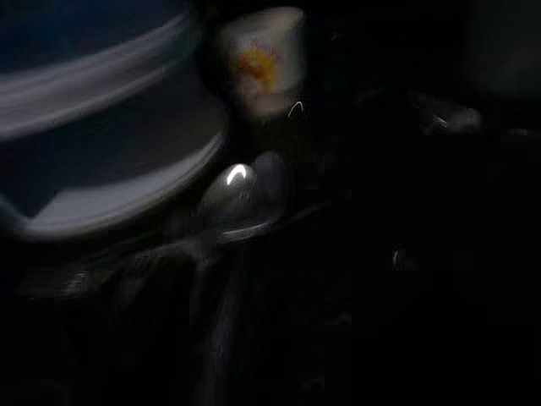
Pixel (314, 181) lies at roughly 28 centimetres from the camera.
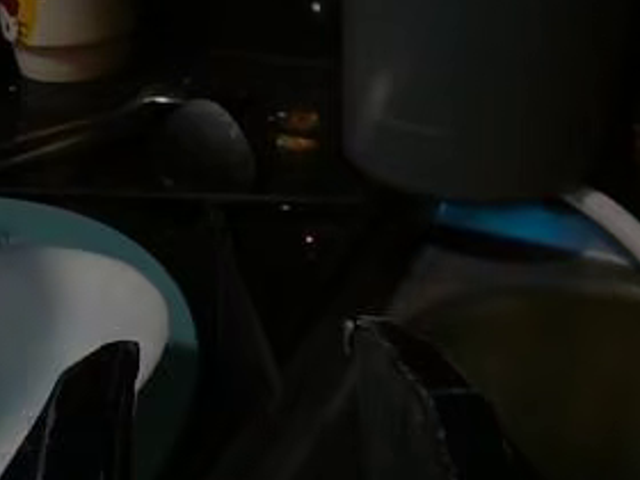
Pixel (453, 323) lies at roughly 37 centimetres from the camera.
